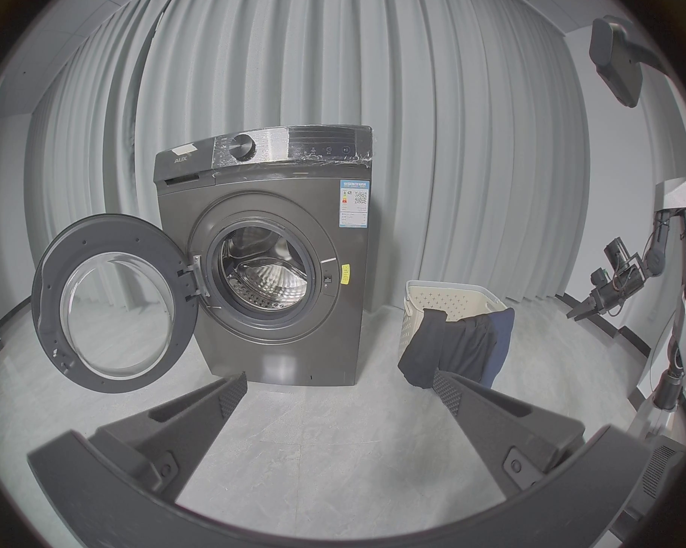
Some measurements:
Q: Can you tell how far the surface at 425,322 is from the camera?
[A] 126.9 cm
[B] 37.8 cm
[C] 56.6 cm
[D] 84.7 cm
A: [C] 56.6 cm
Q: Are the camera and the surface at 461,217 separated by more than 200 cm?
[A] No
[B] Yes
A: [A] No
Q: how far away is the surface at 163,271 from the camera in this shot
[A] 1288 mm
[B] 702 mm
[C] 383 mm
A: [C] 383 mm
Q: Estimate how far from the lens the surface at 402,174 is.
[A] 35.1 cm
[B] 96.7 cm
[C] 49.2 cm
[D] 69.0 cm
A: [B] 96.7 cm
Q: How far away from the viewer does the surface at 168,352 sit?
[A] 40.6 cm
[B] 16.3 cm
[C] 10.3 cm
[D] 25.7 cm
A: [A] 40.6 cm
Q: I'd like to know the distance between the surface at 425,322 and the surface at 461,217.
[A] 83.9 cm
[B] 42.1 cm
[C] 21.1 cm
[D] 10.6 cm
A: [A] 83.9 cm
